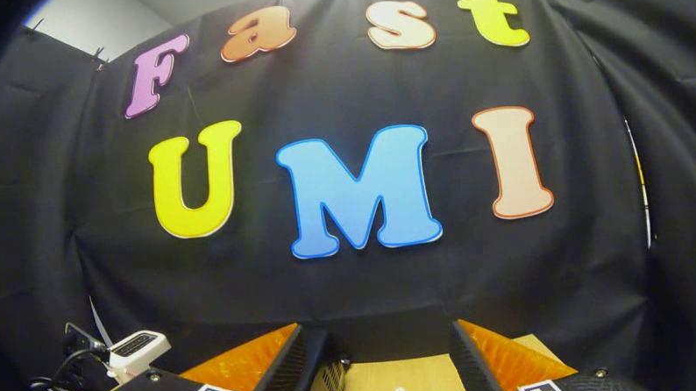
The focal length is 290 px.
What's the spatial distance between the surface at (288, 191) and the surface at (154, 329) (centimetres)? Roughly 64.8 centimetres in a straight line.
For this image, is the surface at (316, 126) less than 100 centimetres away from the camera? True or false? true
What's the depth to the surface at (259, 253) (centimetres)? Roughly 61.9 centimetres from the viewpoint.
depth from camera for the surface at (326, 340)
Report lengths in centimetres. About 47.2 centimetres from the camera.
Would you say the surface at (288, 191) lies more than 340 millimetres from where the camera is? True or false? true
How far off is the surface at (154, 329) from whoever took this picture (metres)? The depth is 0.603 metres.
